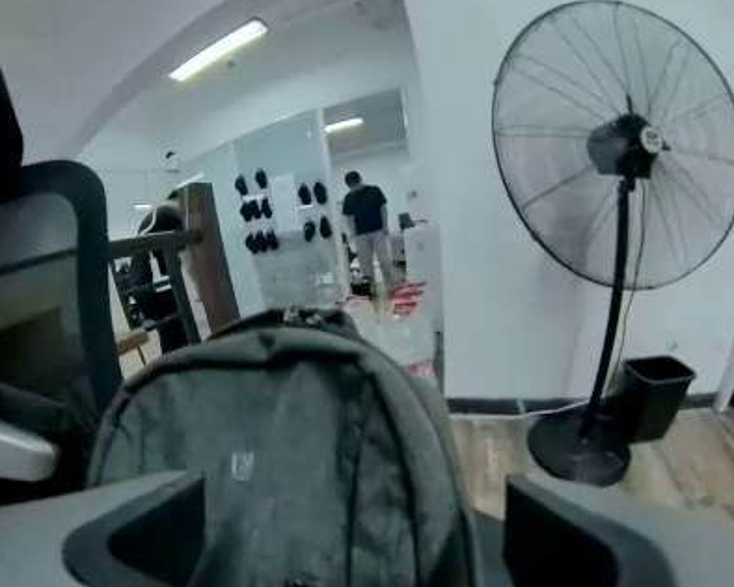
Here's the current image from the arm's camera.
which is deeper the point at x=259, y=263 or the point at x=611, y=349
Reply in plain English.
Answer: The point at x=259, y=263 is more distant.
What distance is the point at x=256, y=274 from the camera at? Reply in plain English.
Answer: It's about 3.62 m away.
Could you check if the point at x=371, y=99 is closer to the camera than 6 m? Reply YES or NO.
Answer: YES
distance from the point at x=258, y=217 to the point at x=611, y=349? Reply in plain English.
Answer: About 3.56 m apart.
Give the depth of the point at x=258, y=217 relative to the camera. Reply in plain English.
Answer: 3.36 m or so.
